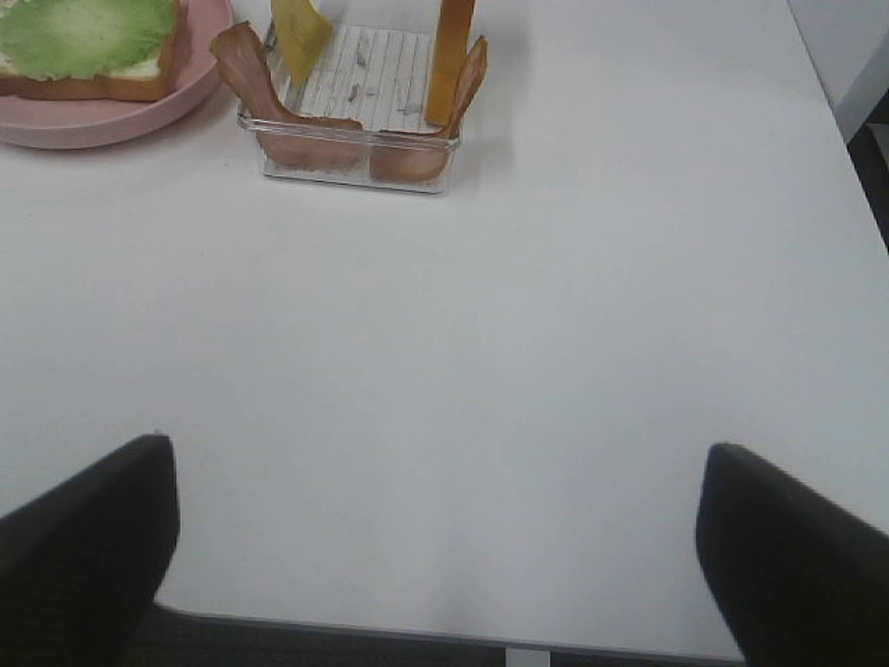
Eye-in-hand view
For the fingertips to meet the pink plate located at (35,124), what sideways, vertical and forward/back shift is required (cm)? Just the number. Use signs: + is right and down and forward.
-25.3, -2.2, 36.2

